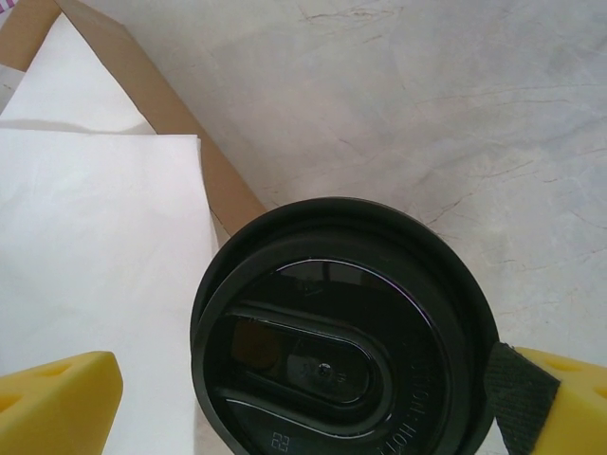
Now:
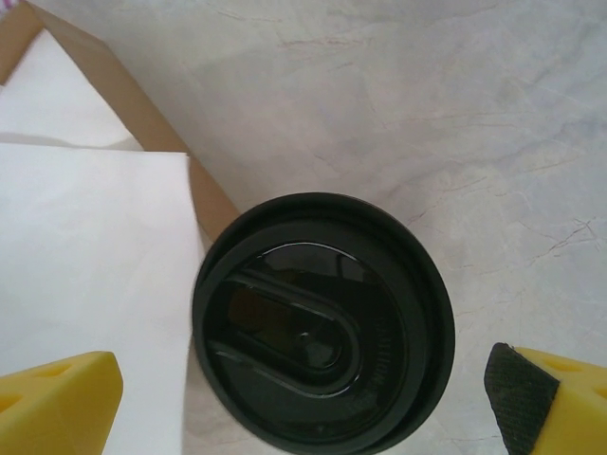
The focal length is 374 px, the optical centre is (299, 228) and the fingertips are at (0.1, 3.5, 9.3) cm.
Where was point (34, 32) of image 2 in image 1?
[53, 16]
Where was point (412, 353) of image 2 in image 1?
[451, 375]
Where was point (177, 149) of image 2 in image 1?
[191, 132]
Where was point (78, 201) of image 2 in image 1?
[94, 188]
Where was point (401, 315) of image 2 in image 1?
[436, 327]
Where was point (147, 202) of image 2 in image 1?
[160, 189]
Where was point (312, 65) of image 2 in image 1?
[337, 40]
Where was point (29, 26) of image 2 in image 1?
[47, 9]
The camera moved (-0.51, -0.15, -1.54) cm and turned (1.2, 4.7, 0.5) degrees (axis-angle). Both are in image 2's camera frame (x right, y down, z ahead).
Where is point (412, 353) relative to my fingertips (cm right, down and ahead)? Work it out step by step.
Match in image 1: (451, 375)
Lens distortion: too large to triangulate
Depth by eye ≈ 10.4 cm
Right of the camera = (x - centre x) · depth / focal length = (412 - 299) · 10.4 / 374 = 3.1 cm
Down from the camera = (y - centre y) · depth / focal length = (353 - 228) · 10.4 / 374 = 3.5 cm
Offset = (right, down, depth) - fingertips = (3.1, 3.5, 10.4) - (0.1, 3.5, 9.3) = (3.0, 0.0, 1.1) cm
Would the fingertips close on that exact spot? maybe
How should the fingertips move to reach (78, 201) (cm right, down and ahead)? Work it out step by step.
Match in image 1: (94, 188)
Lens distortion: small
With the camera's turn undone = (94, 188) rotated by (-1.2, -4.7, -0.5) degrees = (52, 196)
Shift in x = 52 - 78 = -26 px
Pixels from centre = 52 - 299 = -247 px
Depth = (focal length · move right - pixels from centre · move ahead) / shift = (374 · (-0.51) - (-247) · (-1.54)) / (-26) = (-190.74 - 380.38) / (-26) = -571.12 / (-26) = 22.0 cm
Right of the camera = (x - centre x) · depth / focal length = (78 - 299) · 22.0 / 374 = -13.0 cm
Down from the camera = (y - centre y) · depth / focal length = (201 - 228) · 22.0 / 374 = -1.6 cm
Offset = (right, down, depth) - fingertips = (-13.0, -1.6, 22.0) - (0.1, 3.5, 9.3) = (-13.1, -5.1, 12.7) cm
Would the fingertips close on that exact spot? no
